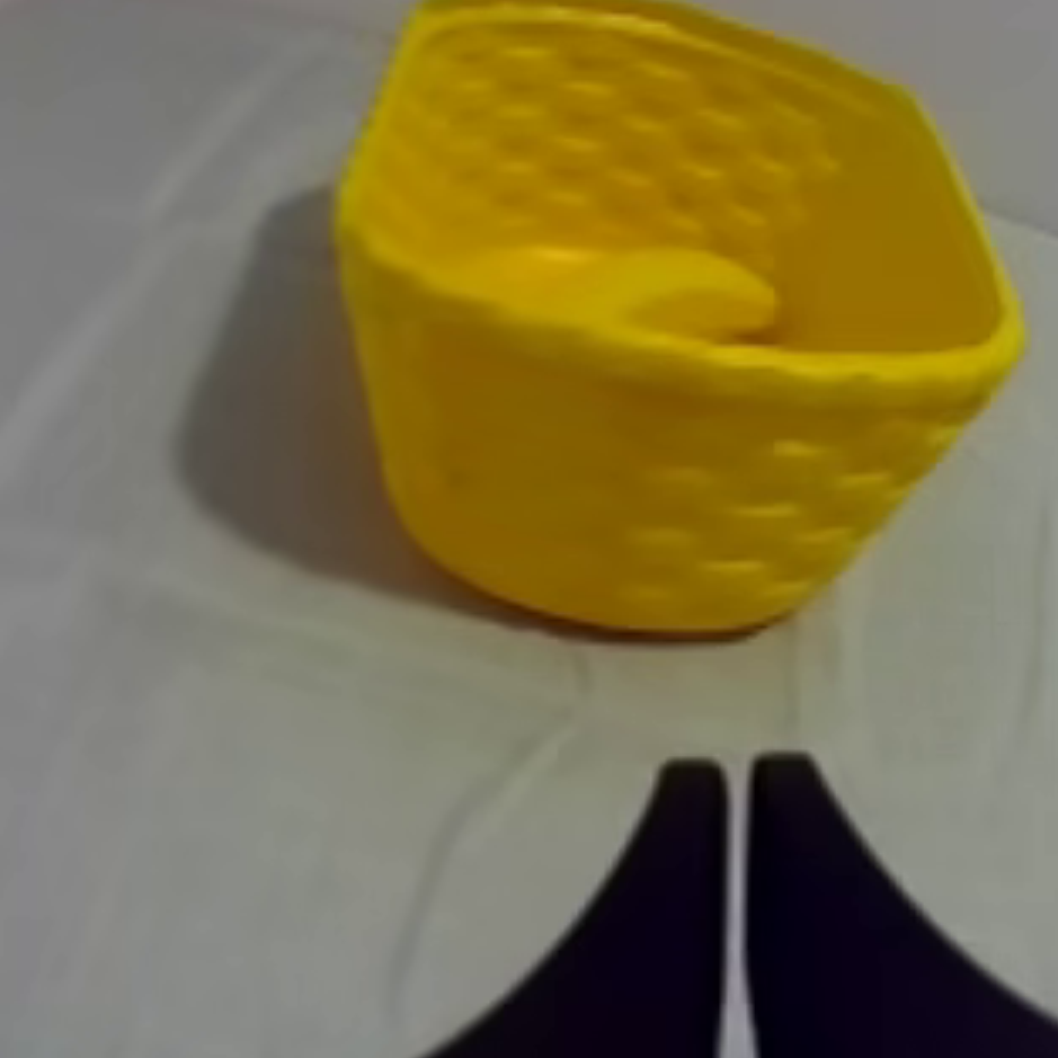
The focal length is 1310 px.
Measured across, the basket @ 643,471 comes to seventeen centimetres.
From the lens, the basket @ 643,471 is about thirty-three centimetres away.
